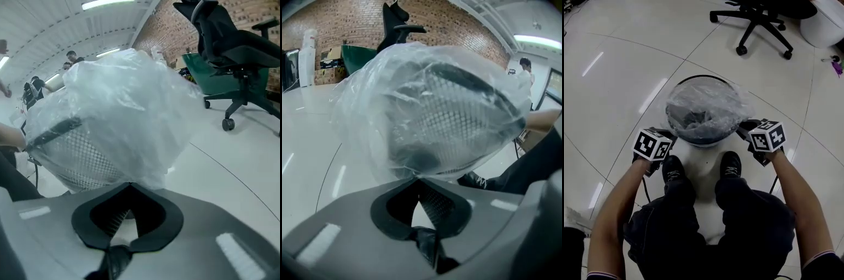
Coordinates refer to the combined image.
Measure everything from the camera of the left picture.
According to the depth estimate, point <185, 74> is 146.0cm from the camera.
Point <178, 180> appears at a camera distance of 27.4cm.
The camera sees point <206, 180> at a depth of 23.9cm.
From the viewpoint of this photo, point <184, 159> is 33.5cm away.
